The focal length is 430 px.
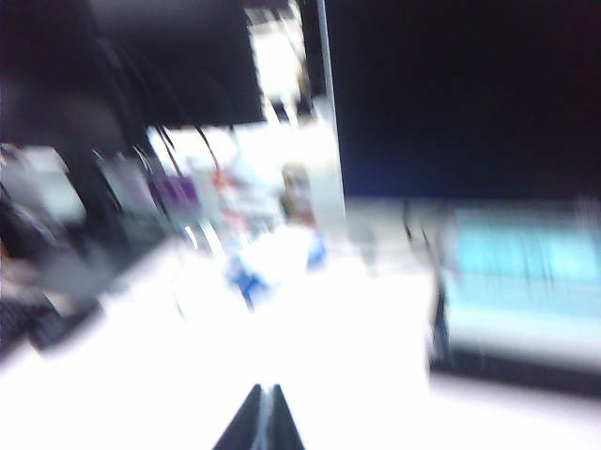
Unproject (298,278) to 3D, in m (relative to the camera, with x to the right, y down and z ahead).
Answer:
(-0.013, 0.091, 0.703)

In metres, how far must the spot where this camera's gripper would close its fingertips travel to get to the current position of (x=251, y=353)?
0.502

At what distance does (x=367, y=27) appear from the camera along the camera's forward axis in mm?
414

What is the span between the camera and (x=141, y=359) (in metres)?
0.594

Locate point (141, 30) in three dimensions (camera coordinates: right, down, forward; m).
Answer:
(-0.320, -0.377, 0.836)

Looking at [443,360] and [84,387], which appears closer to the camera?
[443,360]

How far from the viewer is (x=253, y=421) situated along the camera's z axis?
0.269 ft

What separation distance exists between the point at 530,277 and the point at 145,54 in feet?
2.609

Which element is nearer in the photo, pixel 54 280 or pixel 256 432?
pixel 256 432

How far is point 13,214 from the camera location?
1.005 meters

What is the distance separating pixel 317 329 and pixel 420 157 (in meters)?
0.278

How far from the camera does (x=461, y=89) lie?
16.32 inches

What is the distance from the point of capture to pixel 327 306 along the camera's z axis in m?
0.634

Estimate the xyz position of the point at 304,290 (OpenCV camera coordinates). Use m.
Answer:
(-0.002, 0.105, 0.674)

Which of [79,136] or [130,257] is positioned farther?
[130,257]

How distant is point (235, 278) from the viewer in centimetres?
68.9

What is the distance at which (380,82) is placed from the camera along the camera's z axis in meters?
0.438

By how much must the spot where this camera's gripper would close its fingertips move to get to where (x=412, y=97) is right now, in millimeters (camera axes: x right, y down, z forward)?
(117, -166, 339)

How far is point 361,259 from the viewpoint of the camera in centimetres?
72.5

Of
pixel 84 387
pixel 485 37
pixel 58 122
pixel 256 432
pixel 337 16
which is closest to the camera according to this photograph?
pixel 256 432

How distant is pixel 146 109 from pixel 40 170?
26.3 cm

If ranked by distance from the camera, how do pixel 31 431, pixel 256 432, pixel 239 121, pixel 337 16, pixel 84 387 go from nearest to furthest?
pixel 256 432, pixel 337 16, pixel 31 431, pixel 84 387, pixel 239 121

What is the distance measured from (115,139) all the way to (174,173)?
7.03 inches

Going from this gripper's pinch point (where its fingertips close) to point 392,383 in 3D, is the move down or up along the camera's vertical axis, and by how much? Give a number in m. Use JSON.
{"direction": "down", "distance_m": 0.151}

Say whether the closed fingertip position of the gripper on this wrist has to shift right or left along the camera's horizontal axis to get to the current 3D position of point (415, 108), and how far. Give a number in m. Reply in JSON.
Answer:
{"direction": "right", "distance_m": 0.122}

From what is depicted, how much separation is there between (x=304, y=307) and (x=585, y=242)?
37.6 centimetres

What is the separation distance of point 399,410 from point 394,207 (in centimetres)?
23.0
